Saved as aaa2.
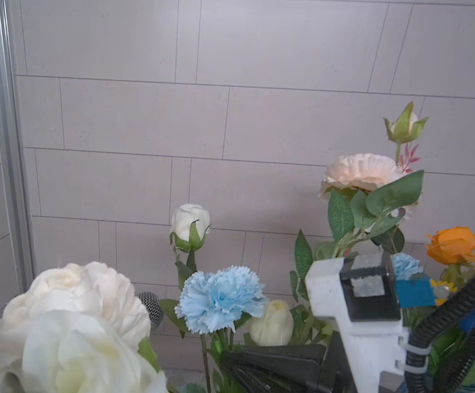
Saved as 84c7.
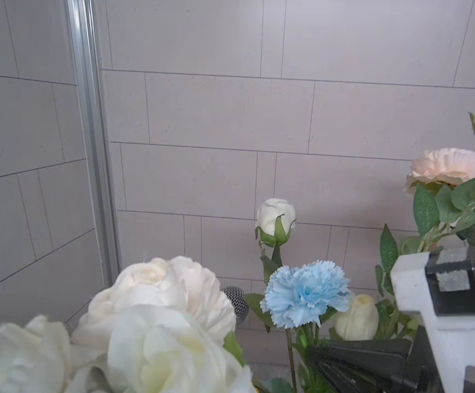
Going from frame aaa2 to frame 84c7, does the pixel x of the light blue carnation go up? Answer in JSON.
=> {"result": "yes"}
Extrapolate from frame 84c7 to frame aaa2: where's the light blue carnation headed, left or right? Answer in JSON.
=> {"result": "left"}
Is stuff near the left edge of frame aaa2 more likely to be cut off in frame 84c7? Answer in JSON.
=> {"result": "no"}
